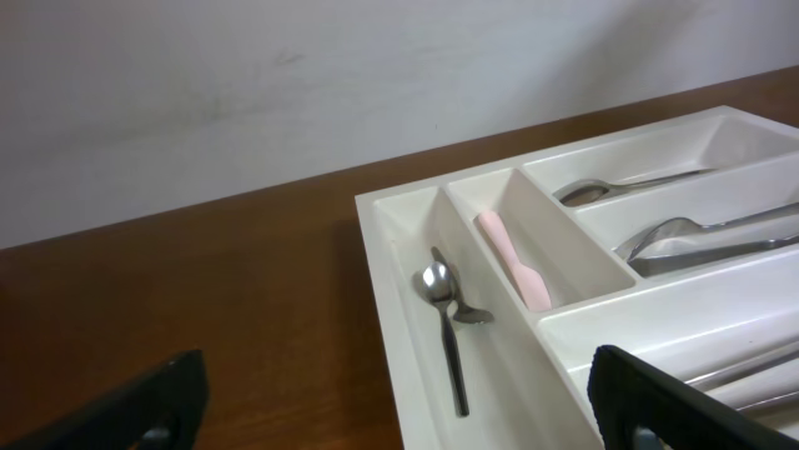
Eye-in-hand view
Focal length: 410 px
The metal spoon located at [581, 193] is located 0.40m from the end effector's fingertips.
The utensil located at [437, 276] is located 0.25m from the end effector's fingertips.
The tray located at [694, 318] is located 0.27m from the end effector's fingertips.
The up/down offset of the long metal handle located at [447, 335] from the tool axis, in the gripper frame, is 0.14m down.
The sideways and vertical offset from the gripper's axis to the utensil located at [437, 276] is 0.03m right and 0.12m down.
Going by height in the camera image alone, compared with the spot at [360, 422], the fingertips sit higher.
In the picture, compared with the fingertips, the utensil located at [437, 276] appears higher.
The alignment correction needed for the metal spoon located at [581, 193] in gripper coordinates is 0.19m right and 0.09m down.
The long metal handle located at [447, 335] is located 0.23m from the end effector's fingertips.
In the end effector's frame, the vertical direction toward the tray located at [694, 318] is down.
